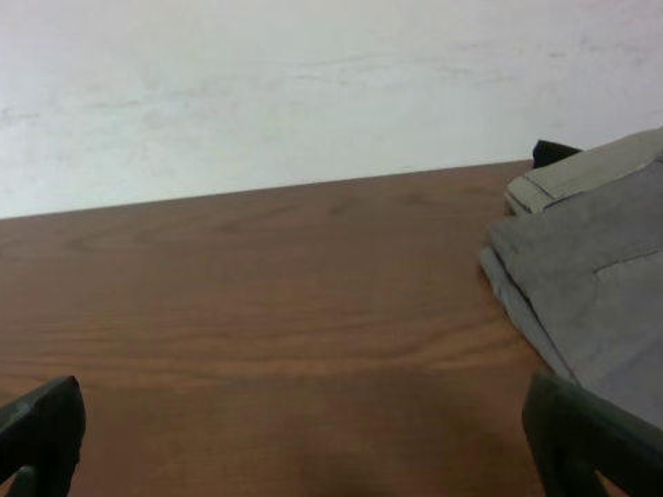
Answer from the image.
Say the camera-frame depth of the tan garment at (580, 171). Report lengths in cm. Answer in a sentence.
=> The distance between the lens and the tan garment at (580, 171) is 45.6 centimetres.
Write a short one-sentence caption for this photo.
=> Folded gray and tan fabric items lie on the right side of a brown wood-grain surface in front of a pale wall.
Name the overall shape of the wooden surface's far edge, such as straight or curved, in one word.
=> Straight
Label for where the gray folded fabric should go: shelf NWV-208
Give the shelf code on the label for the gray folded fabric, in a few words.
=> NWV-208
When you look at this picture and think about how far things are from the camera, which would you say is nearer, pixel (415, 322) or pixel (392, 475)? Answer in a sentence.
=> Of pixel (415, 322) and pixel (392, 475), nearest the camera position is pixel (392, 475).
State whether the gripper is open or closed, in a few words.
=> It is open.
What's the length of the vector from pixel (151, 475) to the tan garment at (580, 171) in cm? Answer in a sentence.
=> A straight line from pixel (151, 475) to the tan garment at (580, 171) would be 45.6 centimetres long.
